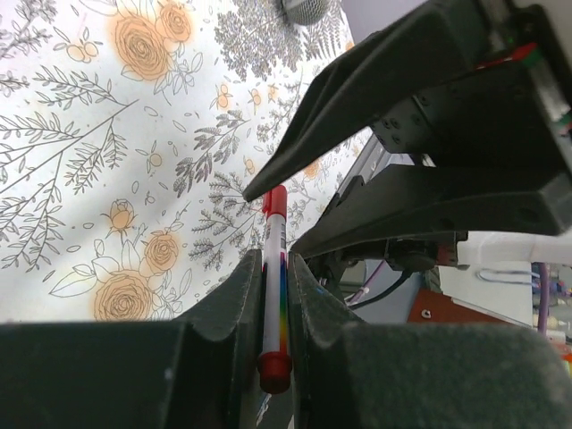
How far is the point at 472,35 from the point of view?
9.7 centimetres

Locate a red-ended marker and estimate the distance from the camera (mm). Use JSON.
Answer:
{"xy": [275, 222], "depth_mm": 175}

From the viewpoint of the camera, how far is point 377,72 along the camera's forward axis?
11.9 centimetres

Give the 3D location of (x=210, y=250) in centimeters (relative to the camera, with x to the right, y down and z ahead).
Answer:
(-5.5, 2.6, 28.2)

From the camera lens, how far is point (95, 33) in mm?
213

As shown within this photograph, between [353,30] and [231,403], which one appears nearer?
[231,403]

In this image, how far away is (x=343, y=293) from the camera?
1.550 ft

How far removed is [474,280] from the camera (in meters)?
2.741

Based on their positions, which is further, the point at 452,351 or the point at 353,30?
the point at 353,30

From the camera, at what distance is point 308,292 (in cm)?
9.7

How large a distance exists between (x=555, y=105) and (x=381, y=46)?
56 millimetres

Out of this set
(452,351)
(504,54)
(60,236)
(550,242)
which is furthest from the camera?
(550,242)

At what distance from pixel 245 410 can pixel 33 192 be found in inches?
6.79

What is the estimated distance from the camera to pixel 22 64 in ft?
0.595

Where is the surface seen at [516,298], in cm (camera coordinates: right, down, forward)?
(174.4, 59.0, 254.6)

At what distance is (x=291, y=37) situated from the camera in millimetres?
389

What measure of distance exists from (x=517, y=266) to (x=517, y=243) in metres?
2.908

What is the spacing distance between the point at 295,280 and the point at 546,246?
12.27 inches
